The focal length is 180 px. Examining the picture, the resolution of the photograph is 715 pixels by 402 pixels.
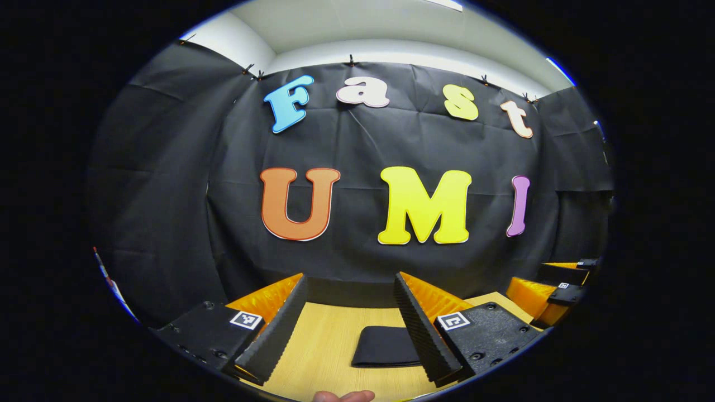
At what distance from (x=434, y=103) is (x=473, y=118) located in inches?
7.24

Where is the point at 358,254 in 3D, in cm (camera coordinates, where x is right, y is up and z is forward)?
(0.8, -18.2, 55.0)

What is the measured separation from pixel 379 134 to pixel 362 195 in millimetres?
243

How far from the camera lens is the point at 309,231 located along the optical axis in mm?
563

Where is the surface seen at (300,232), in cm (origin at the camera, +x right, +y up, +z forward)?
(-18.1, -10.6, 56.4)

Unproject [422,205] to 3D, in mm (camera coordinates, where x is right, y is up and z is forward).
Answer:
(213, -5, 541)

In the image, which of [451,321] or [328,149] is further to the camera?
[328,149]

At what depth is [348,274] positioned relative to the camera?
1.805 feet

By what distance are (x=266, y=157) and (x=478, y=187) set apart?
0.789 m

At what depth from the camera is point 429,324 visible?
0.068 meters

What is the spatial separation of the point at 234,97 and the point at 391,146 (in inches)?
33.41

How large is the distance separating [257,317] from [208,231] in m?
0.745

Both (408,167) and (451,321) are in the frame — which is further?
(408,167)

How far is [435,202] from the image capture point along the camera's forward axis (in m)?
0.538

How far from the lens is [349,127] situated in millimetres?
568

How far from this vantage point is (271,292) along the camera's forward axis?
10.5 cm

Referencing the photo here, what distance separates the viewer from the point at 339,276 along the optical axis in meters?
0.551

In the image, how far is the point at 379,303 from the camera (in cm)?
56.4

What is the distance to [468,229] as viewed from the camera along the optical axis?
0.533 meters

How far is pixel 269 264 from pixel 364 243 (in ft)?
1.183
